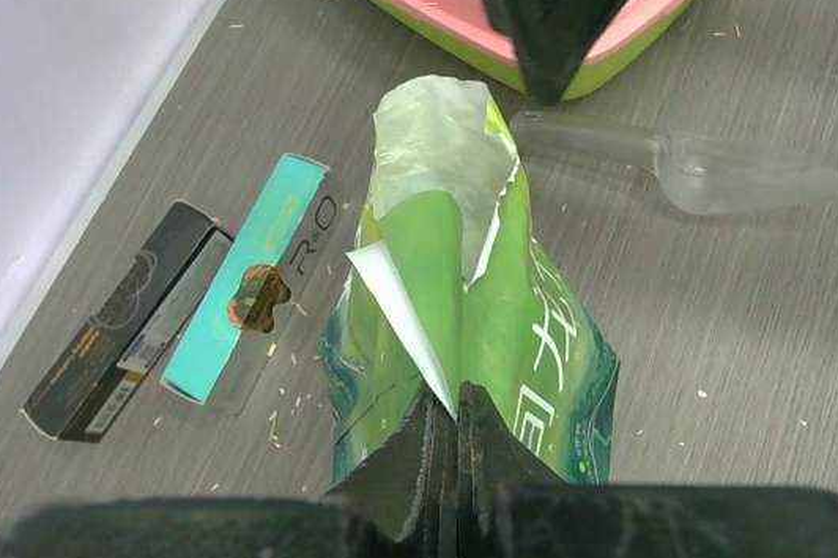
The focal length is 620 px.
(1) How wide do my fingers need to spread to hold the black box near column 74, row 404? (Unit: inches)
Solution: 2.0 in
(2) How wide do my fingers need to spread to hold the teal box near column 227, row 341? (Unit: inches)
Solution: 2.2 in
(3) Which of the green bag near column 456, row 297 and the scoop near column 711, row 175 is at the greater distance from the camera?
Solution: The scoop
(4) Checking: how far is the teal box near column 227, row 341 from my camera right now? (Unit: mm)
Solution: 418 mm
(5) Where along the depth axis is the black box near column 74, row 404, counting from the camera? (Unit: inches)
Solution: 16.7 in
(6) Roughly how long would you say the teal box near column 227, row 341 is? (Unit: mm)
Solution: 186 mm
